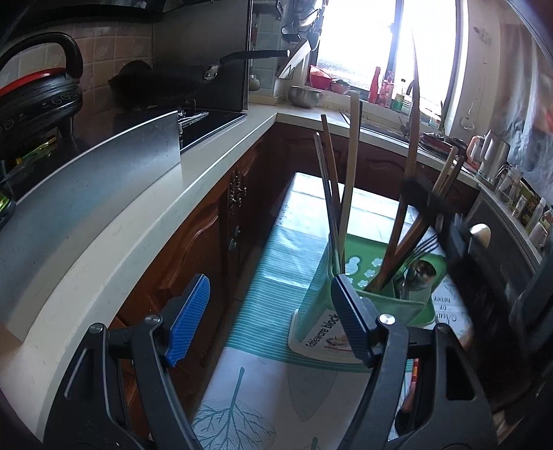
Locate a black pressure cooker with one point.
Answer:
(38, 93)

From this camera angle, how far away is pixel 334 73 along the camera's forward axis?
3.863ft

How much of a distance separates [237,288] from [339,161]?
673 mm

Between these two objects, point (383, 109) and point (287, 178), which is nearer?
point (287, 178)

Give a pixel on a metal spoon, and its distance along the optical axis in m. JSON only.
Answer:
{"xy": [420, 272], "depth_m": 0.145}

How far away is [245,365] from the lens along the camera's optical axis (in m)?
0.199

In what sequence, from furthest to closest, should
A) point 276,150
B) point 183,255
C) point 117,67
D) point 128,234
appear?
point 276,150
point 117,67
point 183,255
point 128,234

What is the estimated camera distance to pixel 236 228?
2.153 feet

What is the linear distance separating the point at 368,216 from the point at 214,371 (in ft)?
1.439

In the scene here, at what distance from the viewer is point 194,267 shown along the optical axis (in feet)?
1.341

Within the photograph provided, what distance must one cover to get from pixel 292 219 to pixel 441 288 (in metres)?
0.346

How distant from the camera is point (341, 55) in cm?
109.4

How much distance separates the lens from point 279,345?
0.224 meters

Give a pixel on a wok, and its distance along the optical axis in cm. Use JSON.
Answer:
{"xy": [166, 83], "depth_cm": 41.5}

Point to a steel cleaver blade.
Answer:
(295, 59)

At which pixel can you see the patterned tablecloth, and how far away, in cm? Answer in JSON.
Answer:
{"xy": [277, 256], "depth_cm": 33.8}

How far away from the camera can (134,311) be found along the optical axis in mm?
218

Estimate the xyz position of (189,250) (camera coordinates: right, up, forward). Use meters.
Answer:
(-0.149, -0.059, 0.373)

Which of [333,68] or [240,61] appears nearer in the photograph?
[240,61]

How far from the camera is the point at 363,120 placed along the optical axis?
112.2 cm

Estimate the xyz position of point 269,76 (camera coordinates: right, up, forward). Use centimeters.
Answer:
(-0.6, 67.7, 85.9)

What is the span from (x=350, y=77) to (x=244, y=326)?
155.5 centimetres

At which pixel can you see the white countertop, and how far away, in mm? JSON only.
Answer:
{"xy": [145, 222], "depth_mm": 217}
